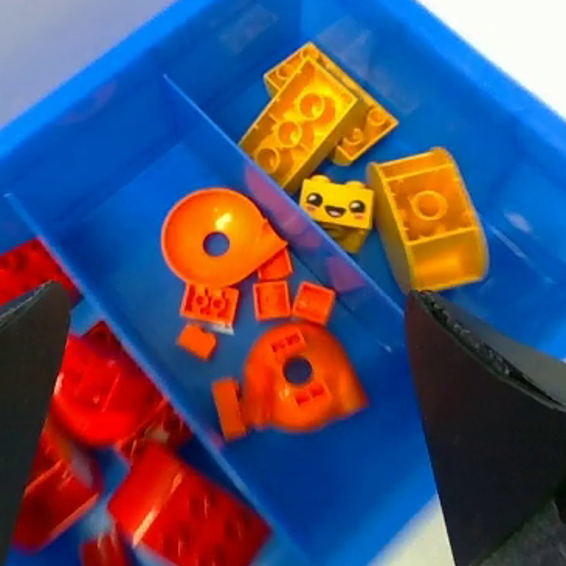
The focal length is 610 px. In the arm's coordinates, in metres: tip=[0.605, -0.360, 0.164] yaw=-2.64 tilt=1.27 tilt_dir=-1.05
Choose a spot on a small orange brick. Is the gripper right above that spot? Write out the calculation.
Small orange brick: at (272, 298)
Going straight down, the gripper lands at: (260, 375)
Offset right in the picture ≈ 0.004 m
Offset up in the picture ≈ 0.035 m
Picture right, in the arm's axes = (cos(yaw), sin(yaw)) = (cos(-2.64), sin(-2.64)) = (-0.877, -0.481)
Picture up, in the arm's axes = (-sin(yaw), cos(yaw)) = (0.481, -0.877)
Move = offset right * picture right + offset up * picture up = 0.004 * (-0.877, -0.481) + 0.035 * (0.481, -0.877) = (0.013, -0.033) m
New position = tip + move = (0.605, -0.360) + (0.013, -0.033) = (0.618, -0.393) m
Distance to move = sqrt(0.013^2 + (-0.033)^2) = 0.035 m
Lined up (within 0.02 m)? 0.035 >= 0.02, so no
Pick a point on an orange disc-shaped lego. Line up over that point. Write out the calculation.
Orange disc-shaped lego: at (217, 236)
Going straight down, the gripper lands at: (260, 375)
Offset right in the picture ≈ -0.021 m
Offset up in the picture ≈ 0.065 m
Picture right, in the arm's axes = (cos(yaw), sin(yaw)) = (cos(-2.64), sin(-2.64)) = (-0.877, -0.481)
Picture up, in the arm's axes = (-sin(yaw), cos(yaw)) = (0.481, -0.877)
Move = offset right * picture right + offset up * picture up = -0.021 * (-0.877, -0.481) + 0.065 * (0.481, -0.877) = (0.050, -0.047) m
New position = tip + move = (0.605, -0.360) + (0.050, -0.047) = (0.655, -0.407) m
Distance to move = sqrt(0.050^2 + (-0.047)^2) = 0.069 m
Already lined up (within 0.02 m)? 0.069 >= 0.02, so no
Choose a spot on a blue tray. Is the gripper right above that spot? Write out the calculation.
Blue tray: at (86, 174)
Going straight down, the gripper lands at: (260, 375)
Offset right in the picture ≈ -0.080 m
Offset up in the picture ≈ 0.085 m
Picture right, in the arm's axes = (cos(yaw), sin(yaw)) = (cos(-2.64), sin(-2.64)) = (-0.877, -0.481)
Picture up, in the arm's axes = (-sin(yaw), cos(yaw)) = (0.481, -0.877)
Move = offset right * picture right + offset up * picture up = -0.080 * (-0.877, -0.481) + 0.085 * (0.481, -0.877) = (0.111, -0.036) m
New position = tip + move = (0.605, -0.360) + (0.111, -0.036) = (0.716, -0.396) m
Distance to move = sqrt(0.111^2 + (-0.036)^2) = 0.117 m
Lined up (within 0.02 m)? 0.117 >= 0.02, so no
